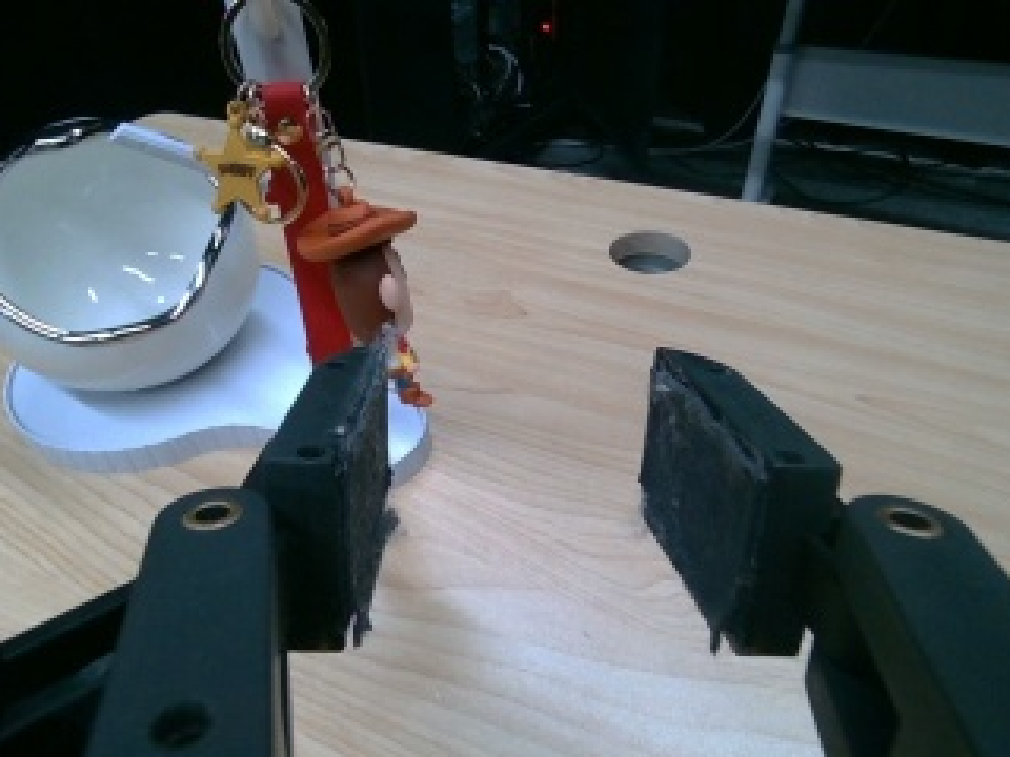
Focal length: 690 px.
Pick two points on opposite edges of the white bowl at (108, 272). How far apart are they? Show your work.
Physical size ≈ 13.2 cm
Opposite edges: (5, 161), (206, 362)
Size in pixels = sqrt((206 - 5)^2 + (362 - 161)^2) = 284 px
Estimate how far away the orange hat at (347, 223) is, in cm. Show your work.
Physical size ≈ 3.1 cm
Opposite edges: (298, 241), (390, 208)
Size in pixels = sqrt((390 - 298)^2 + (241 - 208)^2) = 98 px
Depth = focal length * physical size / size in pixels = 690 * 3.1 / 98 = 21.8 cm
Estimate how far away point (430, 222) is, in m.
0.484
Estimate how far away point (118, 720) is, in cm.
4.7
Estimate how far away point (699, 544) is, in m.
0.086
